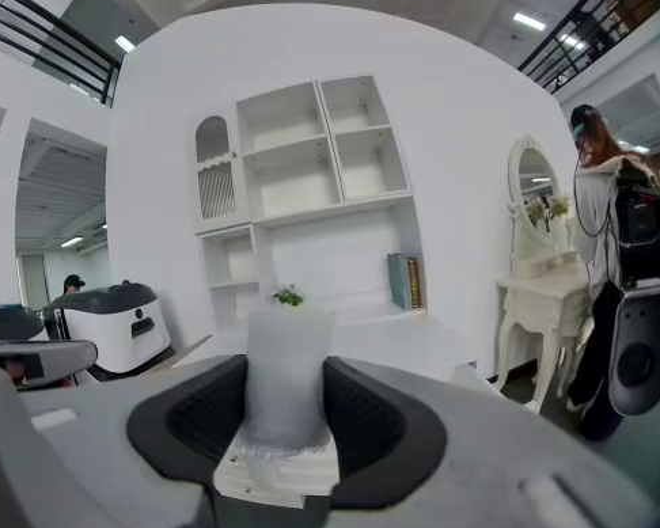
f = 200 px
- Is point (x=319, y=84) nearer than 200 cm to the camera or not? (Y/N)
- Y.
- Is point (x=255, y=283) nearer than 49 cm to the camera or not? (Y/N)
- N.
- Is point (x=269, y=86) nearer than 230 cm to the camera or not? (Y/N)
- Y.
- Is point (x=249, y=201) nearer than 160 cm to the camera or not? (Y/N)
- Y.
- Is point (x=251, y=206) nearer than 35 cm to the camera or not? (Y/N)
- N.
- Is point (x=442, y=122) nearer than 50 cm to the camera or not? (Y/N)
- N.
